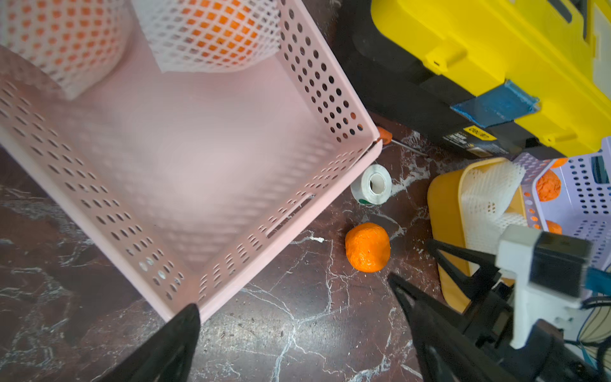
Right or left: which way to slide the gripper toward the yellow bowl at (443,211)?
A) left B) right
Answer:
B)
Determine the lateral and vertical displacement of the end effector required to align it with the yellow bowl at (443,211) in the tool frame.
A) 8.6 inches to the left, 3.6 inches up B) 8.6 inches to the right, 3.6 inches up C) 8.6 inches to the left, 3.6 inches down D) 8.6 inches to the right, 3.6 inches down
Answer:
D)
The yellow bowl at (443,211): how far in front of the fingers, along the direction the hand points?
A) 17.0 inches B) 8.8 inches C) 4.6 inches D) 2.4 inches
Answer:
B)
